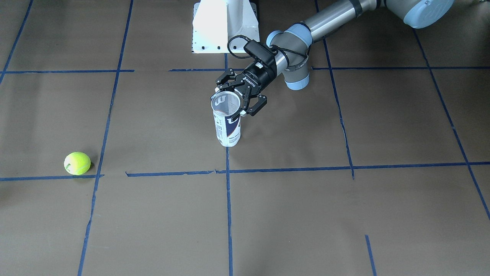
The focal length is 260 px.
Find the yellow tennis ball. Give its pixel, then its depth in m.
(75, 163), 0.759 m
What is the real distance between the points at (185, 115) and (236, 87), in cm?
28.2
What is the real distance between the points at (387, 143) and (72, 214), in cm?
100.9
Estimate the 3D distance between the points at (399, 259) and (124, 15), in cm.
129.7
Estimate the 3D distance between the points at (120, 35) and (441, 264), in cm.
132.3
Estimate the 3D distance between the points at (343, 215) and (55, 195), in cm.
85.8
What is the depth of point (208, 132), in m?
0.886
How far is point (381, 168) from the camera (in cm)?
85.8
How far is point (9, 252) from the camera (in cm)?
71.8
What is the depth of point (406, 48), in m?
1.078
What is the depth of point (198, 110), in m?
0.917
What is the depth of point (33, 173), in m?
0.807
